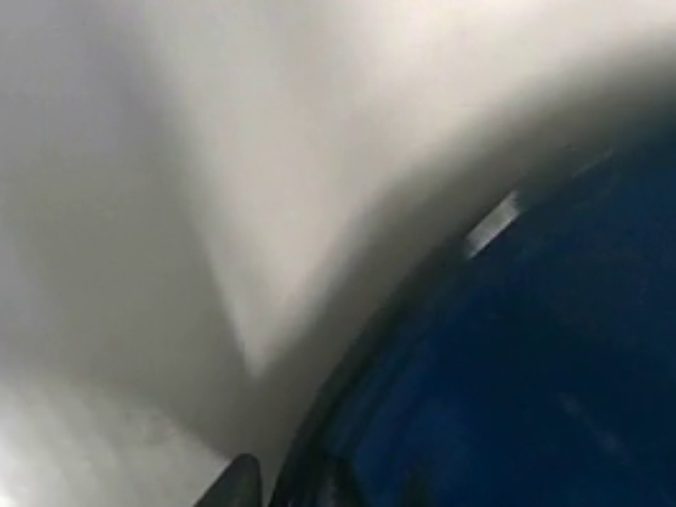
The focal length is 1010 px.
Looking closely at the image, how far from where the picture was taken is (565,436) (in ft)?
0.543

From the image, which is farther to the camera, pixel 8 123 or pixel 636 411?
pixel 636 411

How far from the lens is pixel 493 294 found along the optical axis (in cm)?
14.5

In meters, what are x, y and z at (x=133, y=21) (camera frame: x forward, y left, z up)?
(0.114, 0.023, 0.025)

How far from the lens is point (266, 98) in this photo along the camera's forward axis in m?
0.124

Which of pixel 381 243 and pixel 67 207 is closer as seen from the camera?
pixel 67 207

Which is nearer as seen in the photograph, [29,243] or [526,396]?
[29,243]

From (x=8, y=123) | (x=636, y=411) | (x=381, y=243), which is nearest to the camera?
(x=8, y=123)

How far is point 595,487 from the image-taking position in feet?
0.575

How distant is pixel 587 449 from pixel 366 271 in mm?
56

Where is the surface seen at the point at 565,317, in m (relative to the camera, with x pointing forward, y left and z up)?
(0.153, -0.034, -0.010)

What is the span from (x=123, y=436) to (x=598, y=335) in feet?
0.244

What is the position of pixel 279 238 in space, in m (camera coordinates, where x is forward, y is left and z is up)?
(0.134, 0.008, 0.002)

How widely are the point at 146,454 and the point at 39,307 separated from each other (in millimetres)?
30

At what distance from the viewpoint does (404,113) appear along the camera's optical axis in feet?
0.435

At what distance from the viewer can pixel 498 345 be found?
0.494 feet

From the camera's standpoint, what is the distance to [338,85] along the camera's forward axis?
12.7 cm

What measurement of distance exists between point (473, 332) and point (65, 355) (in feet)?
0.191

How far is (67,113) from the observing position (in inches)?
4.54

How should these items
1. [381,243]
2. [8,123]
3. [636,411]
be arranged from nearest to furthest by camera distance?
[8,123] → [381,243] → [636,411]

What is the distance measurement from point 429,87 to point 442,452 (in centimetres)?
5.8

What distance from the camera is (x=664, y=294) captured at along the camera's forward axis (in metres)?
0.158
